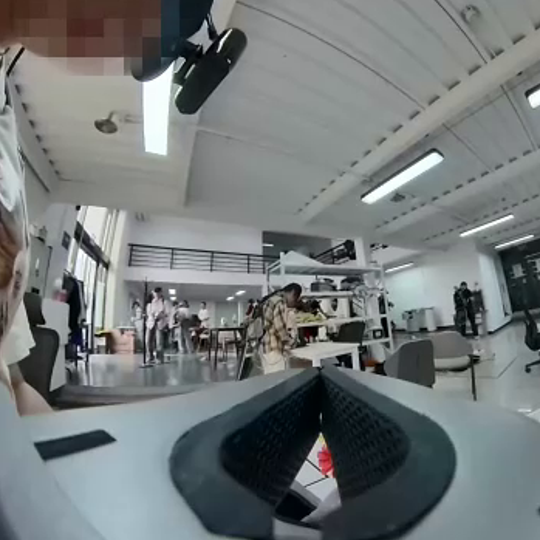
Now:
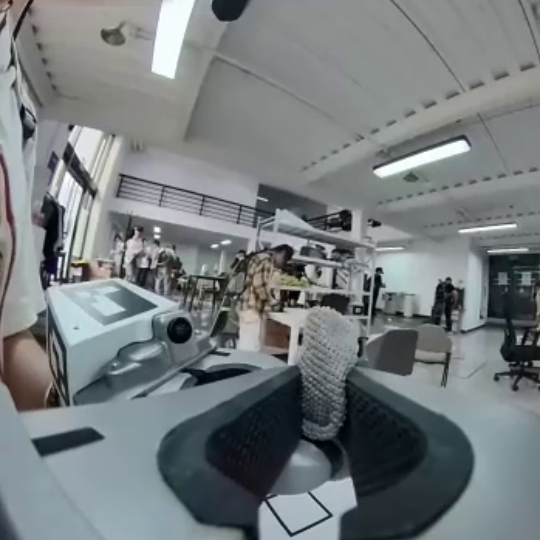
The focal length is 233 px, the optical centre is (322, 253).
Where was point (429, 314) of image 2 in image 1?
[452, 324]
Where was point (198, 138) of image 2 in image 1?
[197, 201]
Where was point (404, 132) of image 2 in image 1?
[381, 158]
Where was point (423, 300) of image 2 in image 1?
[444, 312]
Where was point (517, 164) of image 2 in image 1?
[496, 159]
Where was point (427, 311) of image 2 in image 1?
[450, 321]
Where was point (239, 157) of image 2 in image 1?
[237, 211]
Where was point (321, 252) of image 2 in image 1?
[330, 285]
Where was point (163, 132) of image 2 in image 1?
[164, 201]
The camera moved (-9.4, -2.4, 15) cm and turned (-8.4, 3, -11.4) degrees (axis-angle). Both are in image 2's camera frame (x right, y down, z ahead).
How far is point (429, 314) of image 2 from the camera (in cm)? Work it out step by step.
In image 1: (452, 324)
Lens distortion: too large to triangulate
Estimated depth ~ 474.4 cm
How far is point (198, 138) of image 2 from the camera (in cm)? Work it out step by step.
In image 1: (197, 201)
Lens distortion: too large to triangulate
Estimated depth ~ 283.6 cm
